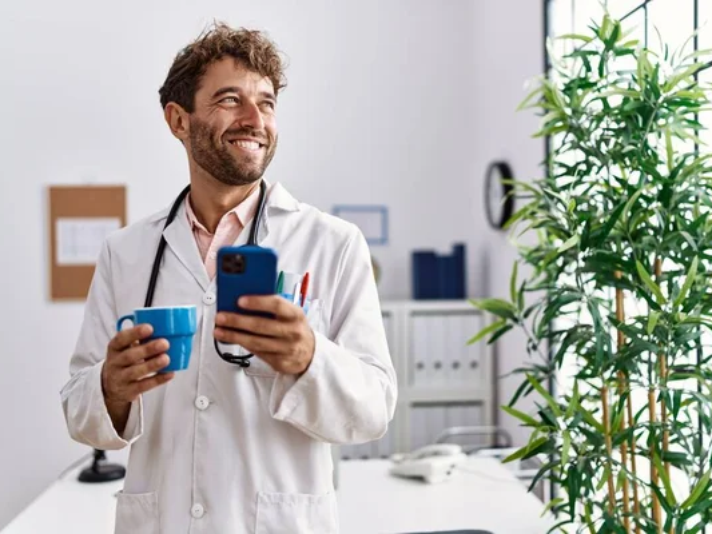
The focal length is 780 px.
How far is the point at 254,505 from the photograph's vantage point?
1.35 m

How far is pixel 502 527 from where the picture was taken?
205 cm

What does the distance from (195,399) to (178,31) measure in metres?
3.04

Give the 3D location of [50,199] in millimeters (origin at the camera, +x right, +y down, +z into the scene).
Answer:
(-1526, -336, 3870)

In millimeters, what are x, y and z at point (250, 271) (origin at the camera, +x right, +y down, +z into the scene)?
(-150, 7, 1107)

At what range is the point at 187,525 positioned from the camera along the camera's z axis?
1.36m

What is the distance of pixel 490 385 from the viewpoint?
3.75 meters

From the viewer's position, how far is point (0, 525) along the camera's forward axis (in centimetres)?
380

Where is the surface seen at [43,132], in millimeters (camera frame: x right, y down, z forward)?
(-1564, -672, 3883)

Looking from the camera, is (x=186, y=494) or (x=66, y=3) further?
(x=66, y=3)

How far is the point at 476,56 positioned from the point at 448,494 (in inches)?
99.9

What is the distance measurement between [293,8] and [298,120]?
58 centimetres

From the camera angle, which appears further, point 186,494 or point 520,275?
point 520,275

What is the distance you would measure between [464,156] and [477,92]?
0.34 meters

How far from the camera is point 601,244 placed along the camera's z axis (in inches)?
69.3

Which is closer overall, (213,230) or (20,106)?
(213,230)

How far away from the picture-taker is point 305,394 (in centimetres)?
123

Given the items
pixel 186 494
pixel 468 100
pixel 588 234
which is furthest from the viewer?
pixel 468 100

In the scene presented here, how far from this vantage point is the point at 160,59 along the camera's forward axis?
397 cm

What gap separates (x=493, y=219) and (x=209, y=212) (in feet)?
7.80

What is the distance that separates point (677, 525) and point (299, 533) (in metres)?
0.83

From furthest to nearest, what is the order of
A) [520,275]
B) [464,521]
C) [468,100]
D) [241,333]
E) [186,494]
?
[468,100] → [520,275] → [464,521] → [186,494] → [241,333]

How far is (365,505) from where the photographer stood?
7.30 ft
